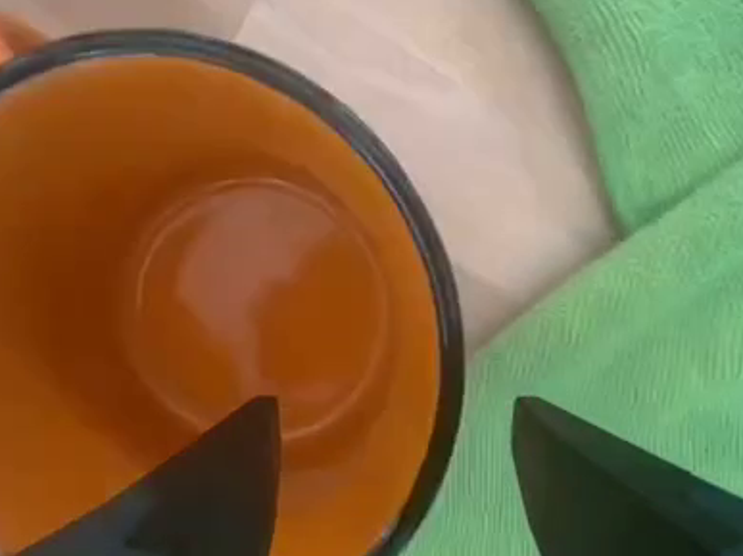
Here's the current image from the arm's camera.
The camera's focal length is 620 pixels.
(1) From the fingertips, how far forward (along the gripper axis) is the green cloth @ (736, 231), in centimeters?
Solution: 8 cm along the approach axis.
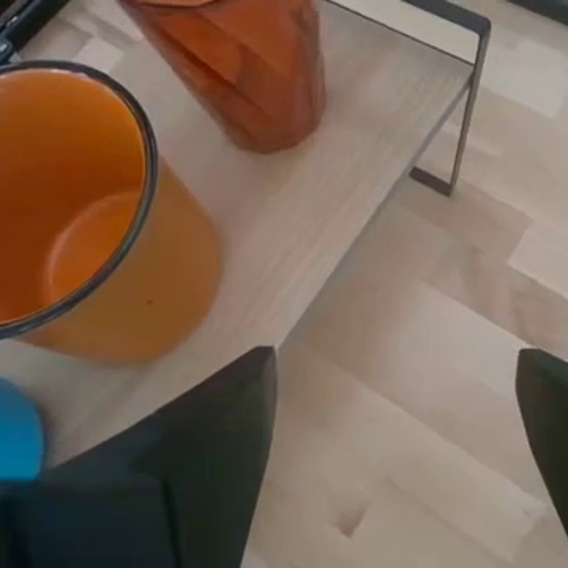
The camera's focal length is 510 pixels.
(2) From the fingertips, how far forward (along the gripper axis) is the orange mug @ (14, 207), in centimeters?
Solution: 14 cm along the approach axis.
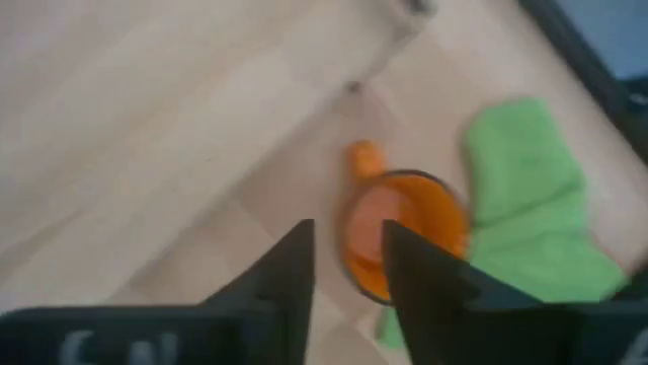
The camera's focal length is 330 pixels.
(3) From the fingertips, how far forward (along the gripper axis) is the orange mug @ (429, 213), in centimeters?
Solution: 20 cm along the approach axis.
